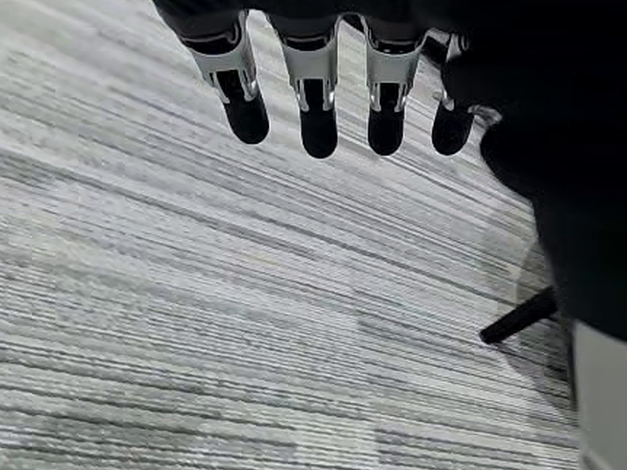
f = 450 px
**What's the 3D distance the spot at pixel (175,376) to the spot at pixel (173,348)?**
Approx. 0.9 inches.

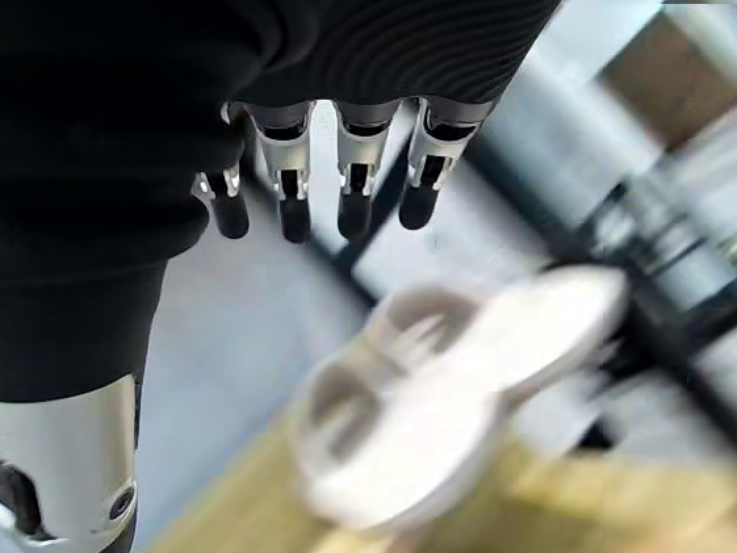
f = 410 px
**What's the 3D distance the spot at pixel (293,135) to the spot at pixel (331,91)?**
Approx. 2.5 inches.

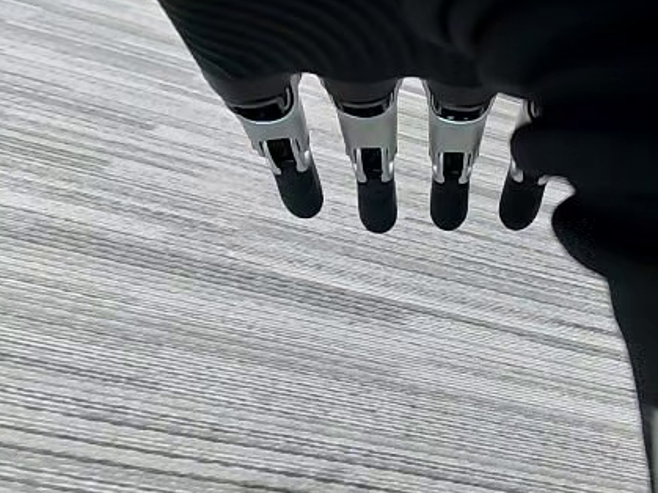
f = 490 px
**What's the 3D distance the spot at pixel (5,143) to the spot at pixel (372,44)?**
Approx. 23.0 inches.

